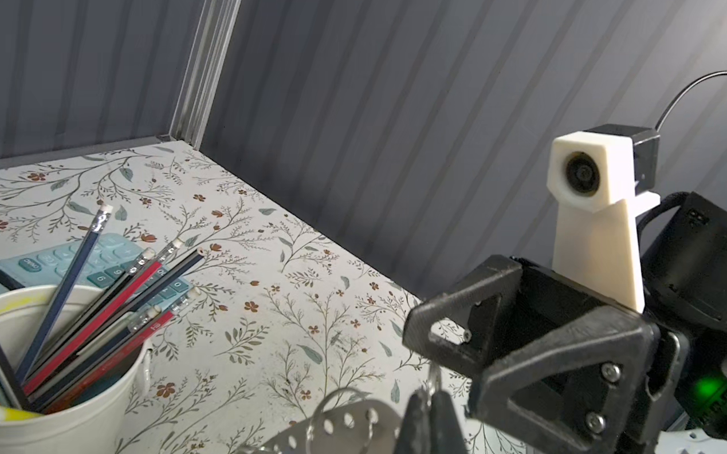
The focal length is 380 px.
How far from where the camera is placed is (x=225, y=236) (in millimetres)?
586

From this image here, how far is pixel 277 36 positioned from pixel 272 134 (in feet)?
0.523

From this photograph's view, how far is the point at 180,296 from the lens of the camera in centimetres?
46.1

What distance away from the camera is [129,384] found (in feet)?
0.929

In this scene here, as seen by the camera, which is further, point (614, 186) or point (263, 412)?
point (263, 412)

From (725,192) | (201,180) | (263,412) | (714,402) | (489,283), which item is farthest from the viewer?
(201,180)

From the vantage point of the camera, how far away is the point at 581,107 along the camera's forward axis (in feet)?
1.691

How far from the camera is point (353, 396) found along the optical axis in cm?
45.9

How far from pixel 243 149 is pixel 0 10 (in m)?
0.349

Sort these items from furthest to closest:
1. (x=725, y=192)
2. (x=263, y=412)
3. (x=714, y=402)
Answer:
(x=725, y=192)
(x=263, y=412)
(x=714, y=402)

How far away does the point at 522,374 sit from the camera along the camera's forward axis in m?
0.140

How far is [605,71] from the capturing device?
490 millimetres

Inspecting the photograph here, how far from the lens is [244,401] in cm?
41.1

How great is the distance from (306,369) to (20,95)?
18.36 inches

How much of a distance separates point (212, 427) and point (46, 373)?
0.448ft

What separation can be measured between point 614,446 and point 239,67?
0.737 metres

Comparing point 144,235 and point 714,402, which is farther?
point 144,235

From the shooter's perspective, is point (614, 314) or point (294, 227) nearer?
point (614, 314)

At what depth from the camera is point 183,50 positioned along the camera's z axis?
687 millimetres

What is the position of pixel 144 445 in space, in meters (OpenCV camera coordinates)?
(-0.168, 0.159, 0.353)

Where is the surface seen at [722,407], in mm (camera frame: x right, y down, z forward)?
(226, 107, 217)

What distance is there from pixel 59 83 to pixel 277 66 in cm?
28.6

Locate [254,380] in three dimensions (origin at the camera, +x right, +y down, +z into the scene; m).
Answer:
(-0.106, 0.144, 0.432)
